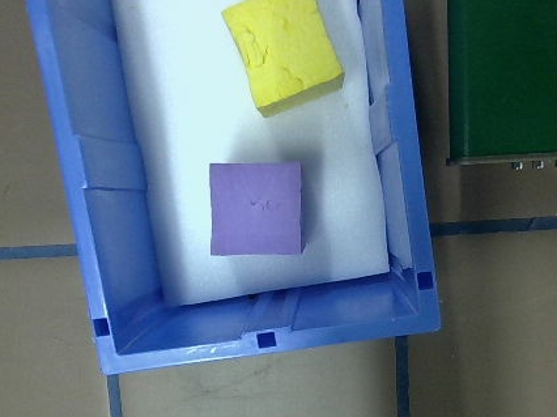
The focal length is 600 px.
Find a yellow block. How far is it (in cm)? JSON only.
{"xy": [281, 45], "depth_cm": 37.8}
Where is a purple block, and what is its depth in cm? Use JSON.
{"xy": [256, 207], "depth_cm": 38.6}
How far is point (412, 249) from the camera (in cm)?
34.9
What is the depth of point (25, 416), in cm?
52.1
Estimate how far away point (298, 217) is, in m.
0.39
